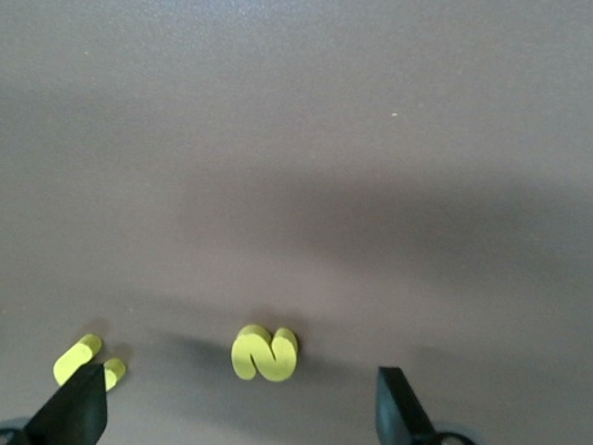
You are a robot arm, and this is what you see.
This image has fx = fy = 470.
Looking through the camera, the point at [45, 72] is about 163 mm away.
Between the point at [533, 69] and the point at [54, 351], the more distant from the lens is the point at [54, 351].
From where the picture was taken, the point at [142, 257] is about 180 mm away.
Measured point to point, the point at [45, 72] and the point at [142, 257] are 77 mm apart.
